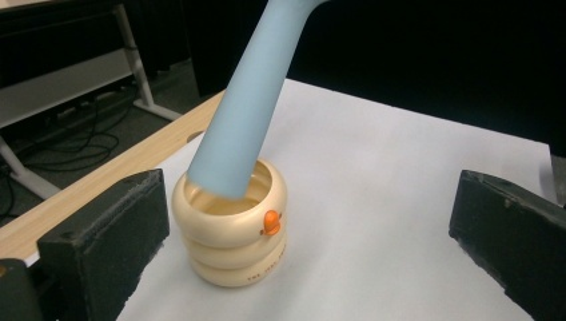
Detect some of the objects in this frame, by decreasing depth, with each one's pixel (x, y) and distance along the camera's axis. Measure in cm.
- white metal desk: [30, 98], 132.9 cm
- white sheet: [373, 186], 39.7 cm
- cream ribbed cup: [228, 242], 23.4 cm

